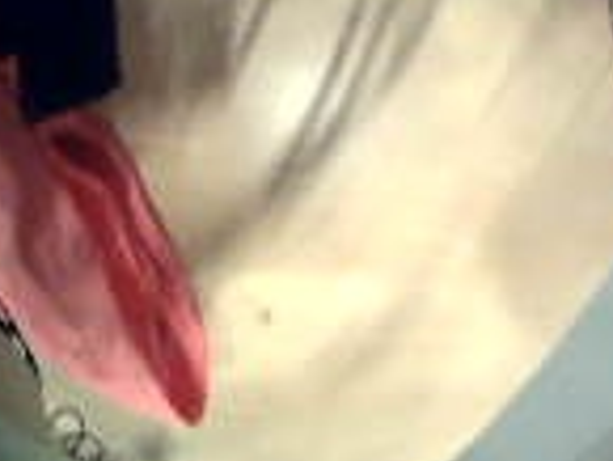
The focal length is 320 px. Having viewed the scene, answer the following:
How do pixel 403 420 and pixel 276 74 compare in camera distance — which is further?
pixel 403 420

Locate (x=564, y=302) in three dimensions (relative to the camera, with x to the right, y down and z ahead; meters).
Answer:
(0.193, 0.070, 0.196)

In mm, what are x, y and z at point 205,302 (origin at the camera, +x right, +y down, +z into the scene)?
(-50, 34, 164)

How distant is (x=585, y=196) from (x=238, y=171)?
0.186m

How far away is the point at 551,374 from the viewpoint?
0.646 m

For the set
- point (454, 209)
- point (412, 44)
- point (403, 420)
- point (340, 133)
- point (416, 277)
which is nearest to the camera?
point (412, 44)

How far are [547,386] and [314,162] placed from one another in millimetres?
922

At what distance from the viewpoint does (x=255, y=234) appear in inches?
5.60

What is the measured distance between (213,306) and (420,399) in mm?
182

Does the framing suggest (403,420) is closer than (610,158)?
No

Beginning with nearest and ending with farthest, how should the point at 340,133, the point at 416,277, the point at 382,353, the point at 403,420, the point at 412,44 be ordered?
1. the point at 412,44
2. the point at 340,133
3. the point at 416,277
4. the point at 382,353
5. the point at 403,420

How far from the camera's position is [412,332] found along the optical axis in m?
0.187

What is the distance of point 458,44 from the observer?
95 mm

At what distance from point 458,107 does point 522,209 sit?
0.073 metres

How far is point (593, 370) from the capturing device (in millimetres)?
520

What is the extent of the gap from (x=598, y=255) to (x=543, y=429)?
82.5cm

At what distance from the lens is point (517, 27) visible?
0.088m

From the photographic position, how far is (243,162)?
124 mm

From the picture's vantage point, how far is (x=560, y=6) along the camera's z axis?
7.9cm

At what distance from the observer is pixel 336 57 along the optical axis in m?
0.101

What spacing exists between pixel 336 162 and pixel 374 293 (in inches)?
2.95

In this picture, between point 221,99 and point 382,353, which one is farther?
point 382,353

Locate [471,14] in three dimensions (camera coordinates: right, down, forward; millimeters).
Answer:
(53, -79, 88)
